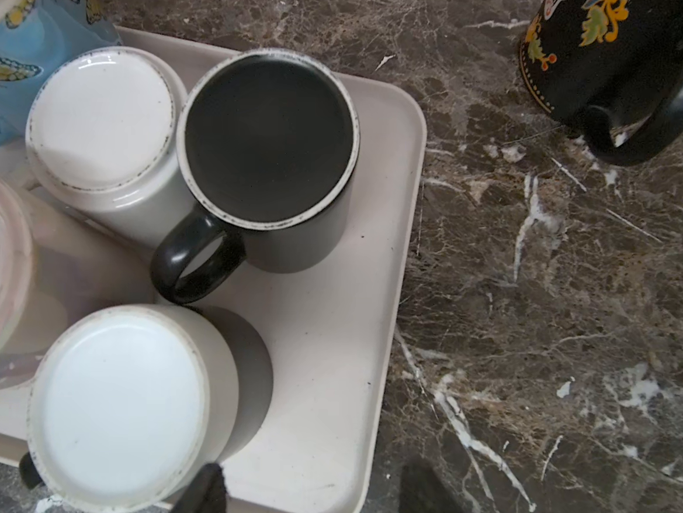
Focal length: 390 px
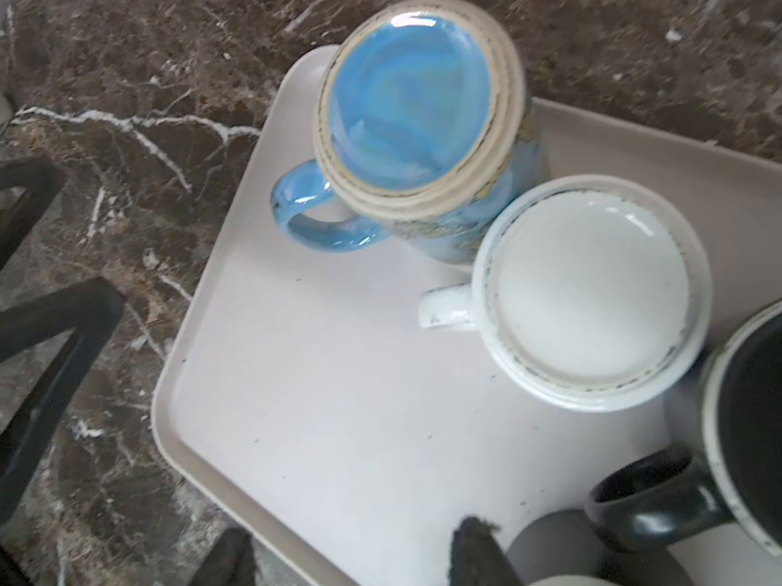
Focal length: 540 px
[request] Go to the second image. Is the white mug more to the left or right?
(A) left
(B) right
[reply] (B)
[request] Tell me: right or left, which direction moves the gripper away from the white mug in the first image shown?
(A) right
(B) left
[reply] (A)
